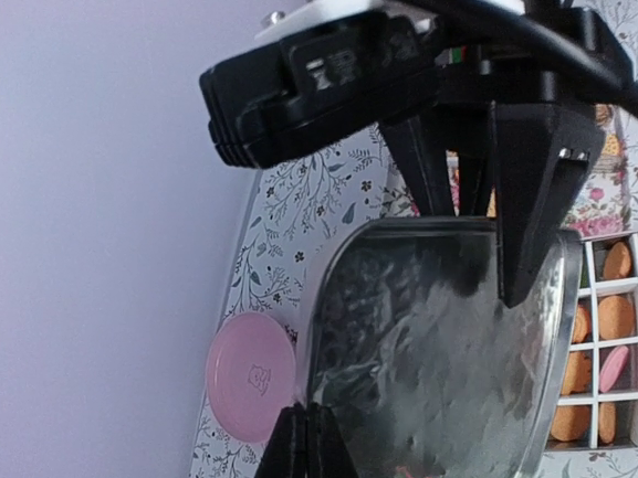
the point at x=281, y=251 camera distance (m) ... 0.58
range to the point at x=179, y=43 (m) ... 0.55
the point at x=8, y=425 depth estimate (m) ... 0.36
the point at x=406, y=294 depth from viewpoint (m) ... 0.11
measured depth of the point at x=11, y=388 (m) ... 0.37
